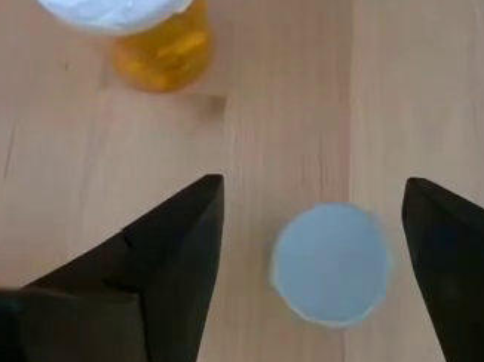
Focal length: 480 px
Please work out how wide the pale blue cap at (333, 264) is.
roughly 2.7 cm

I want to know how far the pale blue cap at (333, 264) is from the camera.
roughly 10.8 cm

